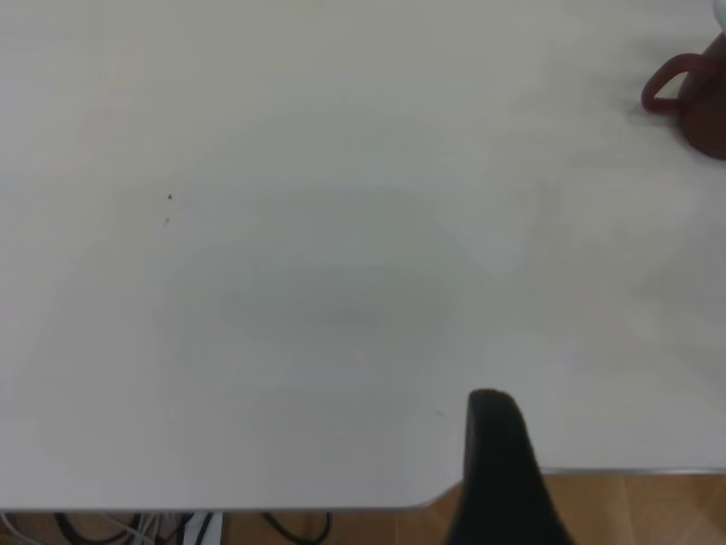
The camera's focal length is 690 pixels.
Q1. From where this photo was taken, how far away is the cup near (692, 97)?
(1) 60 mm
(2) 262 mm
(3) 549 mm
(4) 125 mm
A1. 3

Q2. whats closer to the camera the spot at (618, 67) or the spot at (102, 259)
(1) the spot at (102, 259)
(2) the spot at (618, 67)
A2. 1

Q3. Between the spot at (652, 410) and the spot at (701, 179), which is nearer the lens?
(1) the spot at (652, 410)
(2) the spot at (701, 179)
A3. 1

